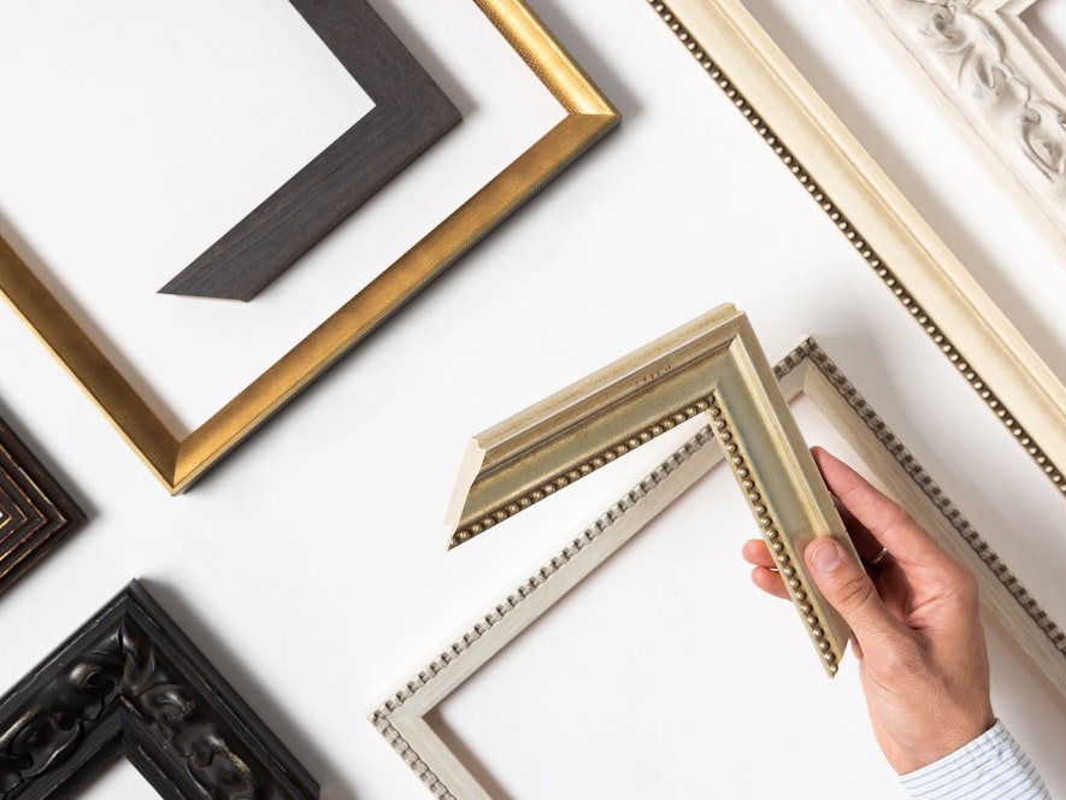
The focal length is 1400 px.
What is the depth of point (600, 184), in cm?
78.1
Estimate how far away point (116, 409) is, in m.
0.76
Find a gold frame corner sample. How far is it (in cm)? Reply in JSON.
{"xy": [651, 410], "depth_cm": 67.2}
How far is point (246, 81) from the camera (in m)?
0.76
